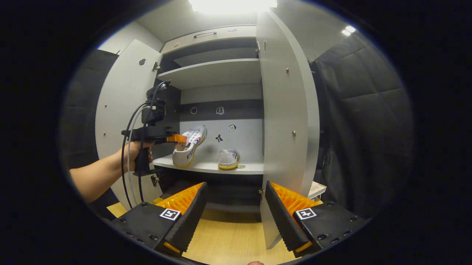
1. Report the depth value at the white shoe @ (228, 154). A rough figure will do.
roughly 383 mm
2. Estimate the white shoe @ (228, 154)'s real width, not how big it looks in the image. A rough figure will do.
roughly 65 mm
